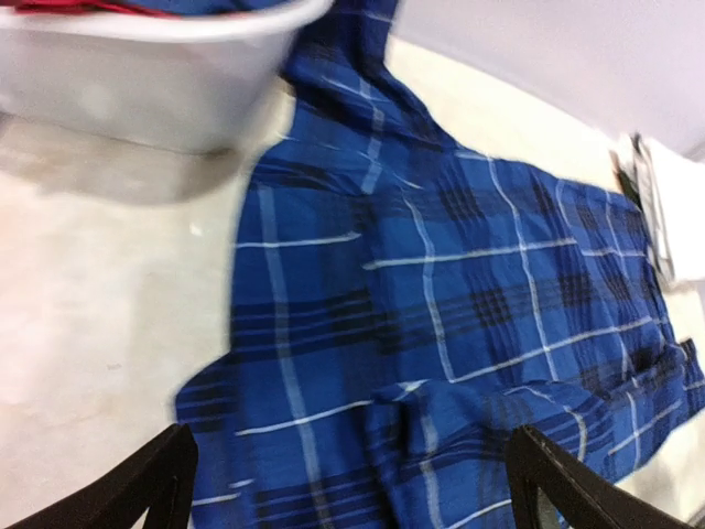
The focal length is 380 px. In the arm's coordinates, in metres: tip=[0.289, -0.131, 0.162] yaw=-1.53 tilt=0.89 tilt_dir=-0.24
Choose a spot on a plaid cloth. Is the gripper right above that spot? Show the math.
Plaid cloth: at (438, 297)
Spot straight below the gripper: (276, 427)
Error right in the picture ~ 0.130 m
Error up in the picture ~ 0.104 m
Picture right, in the arm's axes = (cos(yaw), sin(yaw)) = (cos(-1.53), sin(-1.53)) = (0.041, -0.999)
Picture up, in the arm's axes = (-sin(yaw), cos(yaw)) = (0.999, 0.041)
Move = error right * picture right + error up * picture up = 0.130 * (0.041, -0.999) + 0.104 * (0.999, 0.041) = (0.109, -0.126) m
New position = tip + move = (0.289, -0.131) + (0.109, -0.126) = (0.398, -0.257) m
Distance to move = sqrt(0.109**2 + (-0.126)**2) = 0.167 m
Lined up (within 0.02 m)? 0.167 >= 0.02, so no
